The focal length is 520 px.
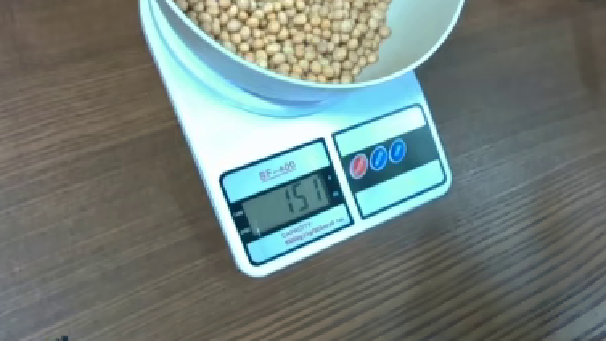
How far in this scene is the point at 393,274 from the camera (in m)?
0.330

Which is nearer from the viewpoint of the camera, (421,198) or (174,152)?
(174,152)

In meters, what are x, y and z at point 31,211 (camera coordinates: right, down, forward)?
(-0.143, 0.022, 0.280)

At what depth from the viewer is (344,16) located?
0.294 meters

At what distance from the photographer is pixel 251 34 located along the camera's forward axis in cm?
27.7

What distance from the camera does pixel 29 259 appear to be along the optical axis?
275 mm

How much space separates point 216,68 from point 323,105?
7.4cm

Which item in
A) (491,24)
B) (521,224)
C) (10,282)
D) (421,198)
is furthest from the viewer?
(491,24)

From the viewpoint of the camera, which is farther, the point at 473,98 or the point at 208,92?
the point at 473,98

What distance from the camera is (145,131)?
1.003 feet

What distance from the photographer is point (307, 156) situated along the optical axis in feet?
1.010

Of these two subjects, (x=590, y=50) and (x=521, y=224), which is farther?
(x=590, y=50)

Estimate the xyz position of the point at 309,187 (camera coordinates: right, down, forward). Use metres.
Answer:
(0.004, 0.010, 0.307)

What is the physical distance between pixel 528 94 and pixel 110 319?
0.327 metres

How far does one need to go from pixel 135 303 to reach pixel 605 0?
440 millimetres

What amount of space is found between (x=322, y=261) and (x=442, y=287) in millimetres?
85

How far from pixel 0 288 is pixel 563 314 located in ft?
1.163

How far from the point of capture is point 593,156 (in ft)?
1.305

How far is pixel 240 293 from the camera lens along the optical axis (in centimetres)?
30.1

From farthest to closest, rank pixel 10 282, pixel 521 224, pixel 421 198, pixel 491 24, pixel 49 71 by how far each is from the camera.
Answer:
pixel 491 24
pixel 521 224
pixel 421 198
pixel 49 71
pixel 10 282

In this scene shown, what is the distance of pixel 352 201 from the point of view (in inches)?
12.40

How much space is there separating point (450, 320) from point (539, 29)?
0.241 metres

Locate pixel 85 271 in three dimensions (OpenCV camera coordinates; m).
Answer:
(-0.115, 0.054, 0.281)
